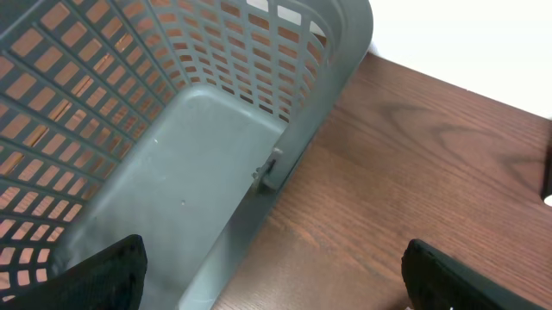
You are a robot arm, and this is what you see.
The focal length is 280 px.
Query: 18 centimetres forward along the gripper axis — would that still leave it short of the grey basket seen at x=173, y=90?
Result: yes
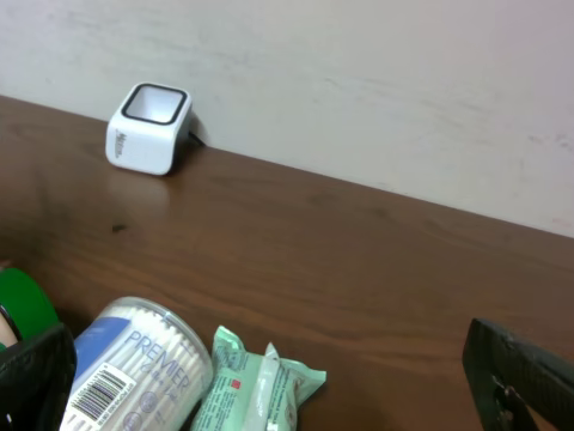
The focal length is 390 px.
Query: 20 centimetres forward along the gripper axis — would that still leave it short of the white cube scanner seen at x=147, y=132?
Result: yes
